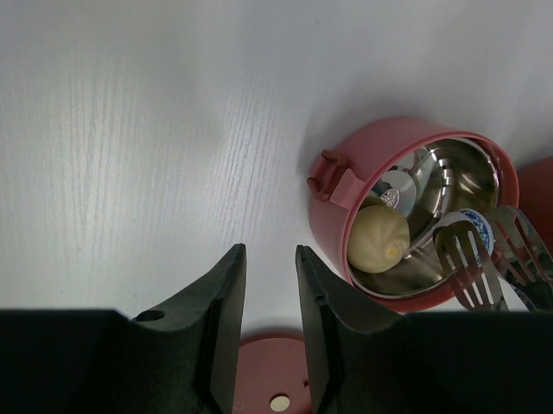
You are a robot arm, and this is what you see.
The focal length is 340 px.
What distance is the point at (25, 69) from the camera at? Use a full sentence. The point at (25, 69) has a depth from the camera of 19.6 centimetres.
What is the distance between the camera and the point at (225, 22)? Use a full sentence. The photo places the point at (225, 22) at a depth of 21.3 centimetres.
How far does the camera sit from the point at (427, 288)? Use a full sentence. The estimated depth of the point at (427, 288) from the camera is 28.2 centimetres.
